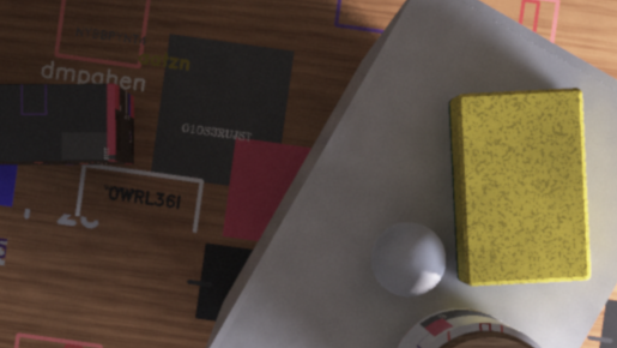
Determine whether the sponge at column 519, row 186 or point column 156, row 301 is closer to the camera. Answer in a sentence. Between the sponge at column 519, row 186 and point column 156, row 301, the lens is nearest to the sponge at column 519, row 186.
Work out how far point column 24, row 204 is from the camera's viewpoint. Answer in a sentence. The distance between the lens and point column 24, row 204 is 4.2 ft.
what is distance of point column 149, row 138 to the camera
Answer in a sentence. Looking through the camera, point column 149, row 138 is about 4.2 ft away.
